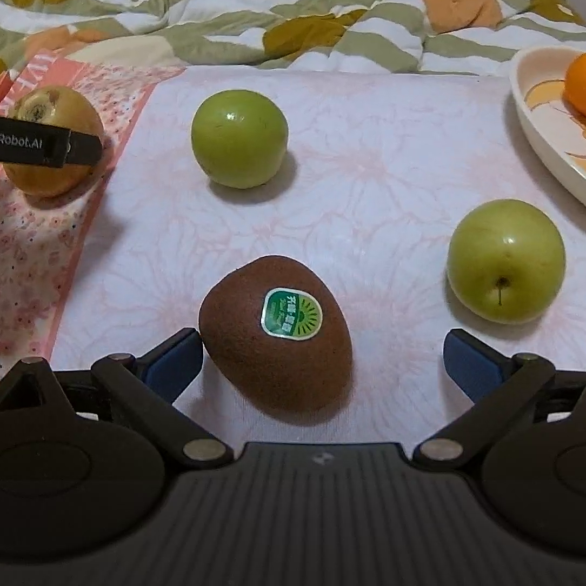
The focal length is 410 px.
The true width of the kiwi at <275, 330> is 5 cm.
